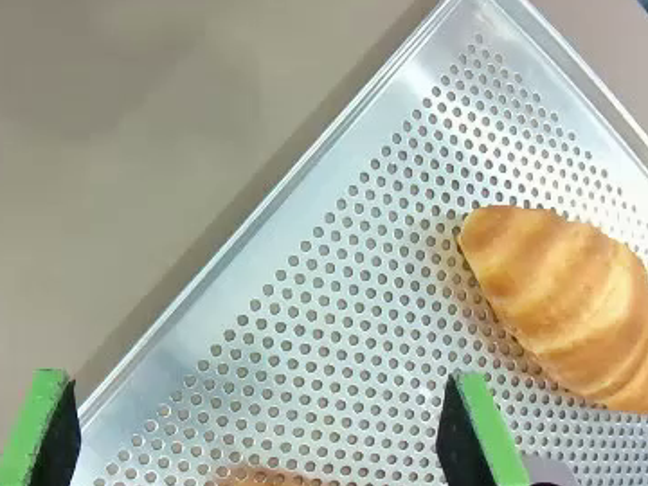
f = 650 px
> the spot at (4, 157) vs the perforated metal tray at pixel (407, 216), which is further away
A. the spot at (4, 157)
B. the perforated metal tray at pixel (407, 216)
B
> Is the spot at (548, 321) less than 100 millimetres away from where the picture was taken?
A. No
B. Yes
A
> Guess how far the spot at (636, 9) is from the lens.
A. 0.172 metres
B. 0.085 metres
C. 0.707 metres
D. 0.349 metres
D
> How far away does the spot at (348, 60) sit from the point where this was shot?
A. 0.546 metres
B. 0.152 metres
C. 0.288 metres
C
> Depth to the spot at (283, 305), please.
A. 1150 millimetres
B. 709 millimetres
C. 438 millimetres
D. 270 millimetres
D
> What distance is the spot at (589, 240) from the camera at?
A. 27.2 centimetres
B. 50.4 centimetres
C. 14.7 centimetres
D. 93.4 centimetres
A
